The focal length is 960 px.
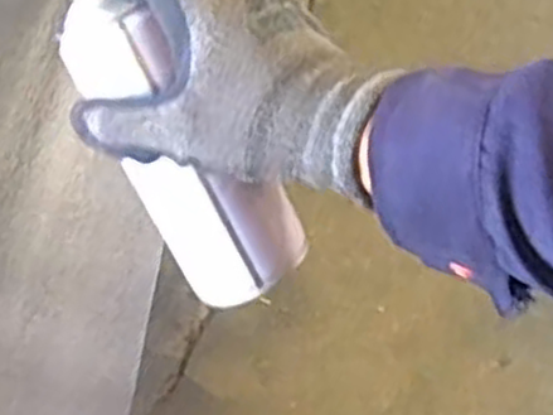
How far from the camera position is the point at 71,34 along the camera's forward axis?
43.9 cm

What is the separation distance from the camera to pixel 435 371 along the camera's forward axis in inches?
25.67

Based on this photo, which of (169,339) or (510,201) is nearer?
(510,201)

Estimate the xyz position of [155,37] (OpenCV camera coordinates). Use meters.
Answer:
(-0.054, -0.075, 0.421)

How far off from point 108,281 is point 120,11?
0.830 feet

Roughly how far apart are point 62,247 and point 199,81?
0.890 feet

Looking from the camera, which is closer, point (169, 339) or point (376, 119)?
point (376, 119)

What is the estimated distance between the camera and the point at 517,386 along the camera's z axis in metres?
0.643

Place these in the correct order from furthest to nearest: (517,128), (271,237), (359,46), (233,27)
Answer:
(359,46)
(271,237)
(233,27)
(517,128)

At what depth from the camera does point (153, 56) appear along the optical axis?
424 mm

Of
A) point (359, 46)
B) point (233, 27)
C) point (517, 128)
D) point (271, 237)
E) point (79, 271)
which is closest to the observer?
point (517, 128)

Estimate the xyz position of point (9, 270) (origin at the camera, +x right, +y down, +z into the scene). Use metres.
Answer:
(-0.175, 0.041, 0.618)

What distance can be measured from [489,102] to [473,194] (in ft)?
0.115

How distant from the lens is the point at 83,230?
65.4cm

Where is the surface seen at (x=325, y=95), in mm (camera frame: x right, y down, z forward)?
(20, -47, 400)

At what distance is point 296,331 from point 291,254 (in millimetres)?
196

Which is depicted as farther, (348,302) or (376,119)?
(348,302)

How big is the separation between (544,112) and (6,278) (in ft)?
1.262

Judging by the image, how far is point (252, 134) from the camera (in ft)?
1.321

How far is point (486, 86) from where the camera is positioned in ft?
1.204

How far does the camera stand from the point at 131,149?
0.421 meters

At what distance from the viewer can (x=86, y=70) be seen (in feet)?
1.457

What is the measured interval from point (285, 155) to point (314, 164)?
0.013m
